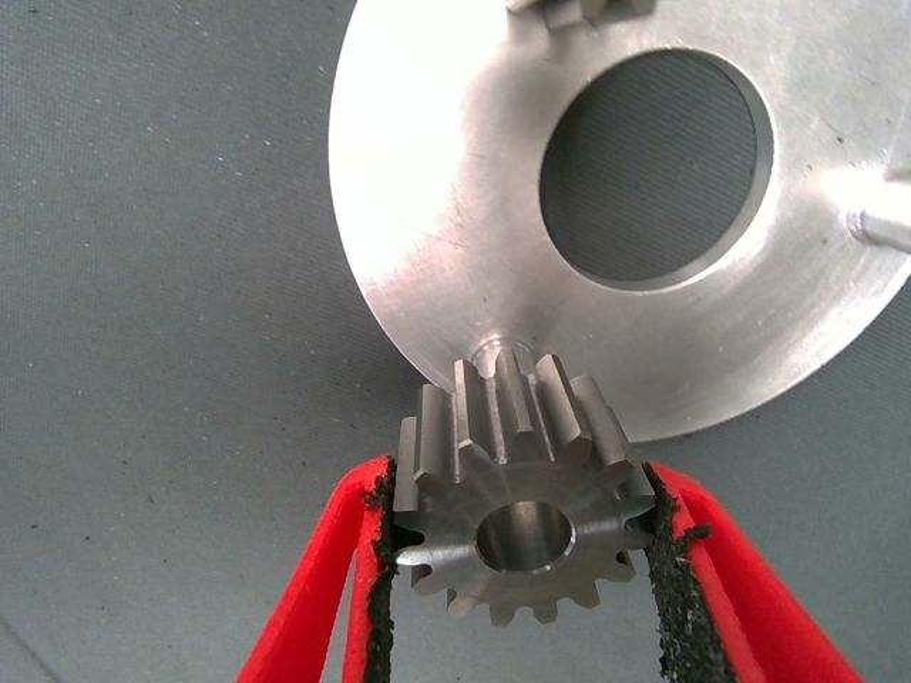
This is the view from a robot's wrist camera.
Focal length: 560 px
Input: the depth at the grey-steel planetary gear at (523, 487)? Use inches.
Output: 3.2 inches
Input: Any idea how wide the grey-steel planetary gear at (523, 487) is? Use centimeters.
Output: 3.9 centimeters
